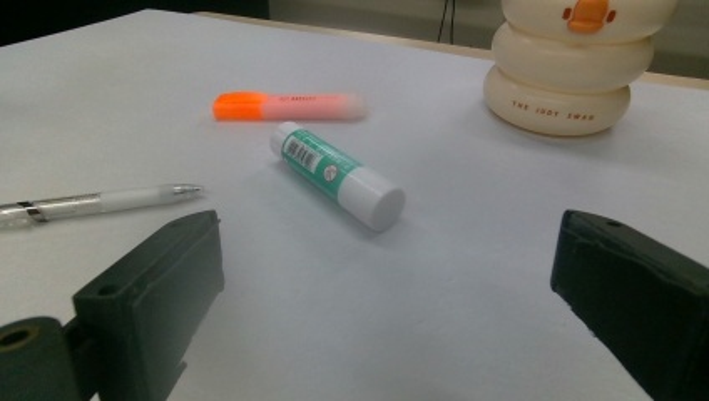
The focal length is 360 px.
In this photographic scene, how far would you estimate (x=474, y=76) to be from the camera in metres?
0.35

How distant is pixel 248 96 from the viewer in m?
0.29

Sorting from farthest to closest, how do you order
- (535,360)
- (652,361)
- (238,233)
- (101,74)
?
1. (101,74)
2. (238,233)
3. (535,360)
4. (652,361)

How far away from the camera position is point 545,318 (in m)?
0.15

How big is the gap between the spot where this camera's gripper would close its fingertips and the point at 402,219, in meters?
0.09

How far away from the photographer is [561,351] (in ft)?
0.46

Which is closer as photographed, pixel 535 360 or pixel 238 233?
pixel 535 360

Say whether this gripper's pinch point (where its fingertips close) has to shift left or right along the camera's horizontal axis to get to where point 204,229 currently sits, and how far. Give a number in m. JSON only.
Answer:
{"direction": "left", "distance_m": 0.043}

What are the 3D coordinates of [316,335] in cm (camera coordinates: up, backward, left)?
(-5.4, -14.6, 1.5)

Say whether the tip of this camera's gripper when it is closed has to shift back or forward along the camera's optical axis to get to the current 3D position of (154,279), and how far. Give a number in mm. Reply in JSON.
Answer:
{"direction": "back", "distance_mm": 48}

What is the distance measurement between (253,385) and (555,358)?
11.3 cm

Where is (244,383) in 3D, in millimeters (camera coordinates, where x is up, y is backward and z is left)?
(-67, -131, 40)

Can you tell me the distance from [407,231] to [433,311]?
0.161 feet

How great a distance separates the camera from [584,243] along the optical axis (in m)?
0.08

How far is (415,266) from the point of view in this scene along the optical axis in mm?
172

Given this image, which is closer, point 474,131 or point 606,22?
point 606,22

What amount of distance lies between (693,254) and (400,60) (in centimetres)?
29.8

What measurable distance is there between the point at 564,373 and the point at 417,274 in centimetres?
6.7

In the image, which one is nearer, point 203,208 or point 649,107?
point 203,208

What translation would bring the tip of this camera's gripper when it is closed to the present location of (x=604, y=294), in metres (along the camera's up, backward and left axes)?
(-0.014, 0.035, -0.045)

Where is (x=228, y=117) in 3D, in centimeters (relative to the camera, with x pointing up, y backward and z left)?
(6.5, -28.6, 9.9)

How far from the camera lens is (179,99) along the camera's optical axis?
1.053 ft

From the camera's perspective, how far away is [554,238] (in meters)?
0.18

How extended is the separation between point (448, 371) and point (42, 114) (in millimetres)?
365

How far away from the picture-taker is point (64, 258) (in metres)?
0.18

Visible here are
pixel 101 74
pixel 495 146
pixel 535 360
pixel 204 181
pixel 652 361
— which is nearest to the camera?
pixel 652 361

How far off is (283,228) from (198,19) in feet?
1.60
